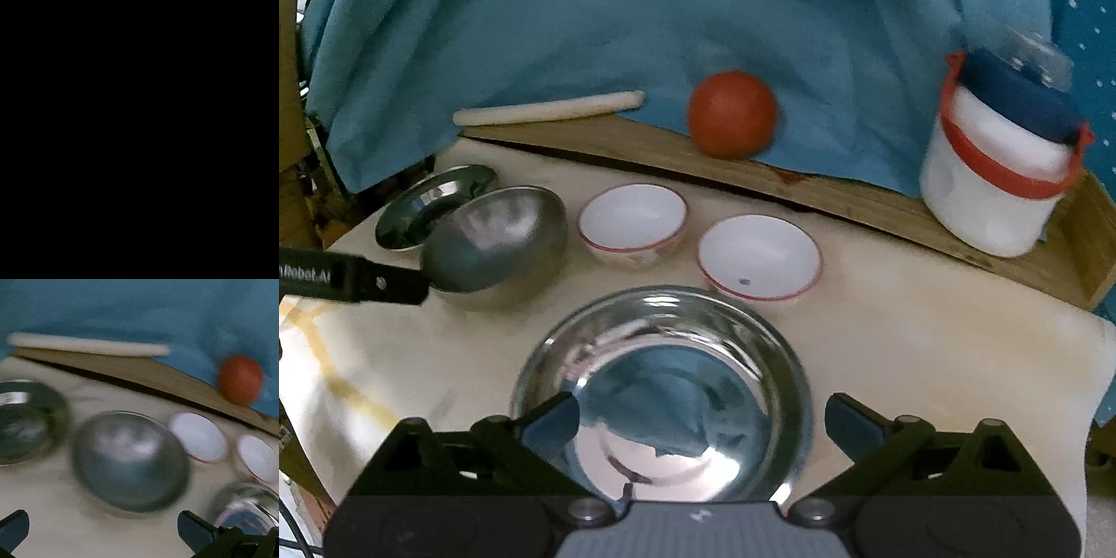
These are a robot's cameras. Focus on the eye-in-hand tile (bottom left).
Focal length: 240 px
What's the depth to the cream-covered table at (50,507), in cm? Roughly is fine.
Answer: 19 centimetres
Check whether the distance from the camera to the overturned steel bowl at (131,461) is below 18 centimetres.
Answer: No
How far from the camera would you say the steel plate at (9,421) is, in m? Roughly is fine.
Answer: 0.25 metres
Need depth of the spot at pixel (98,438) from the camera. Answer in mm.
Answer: 238 millimetres
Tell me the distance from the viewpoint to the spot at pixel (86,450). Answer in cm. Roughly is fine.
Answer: 22 centimetres
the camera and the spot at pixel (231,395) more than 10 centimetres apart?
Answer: Yes
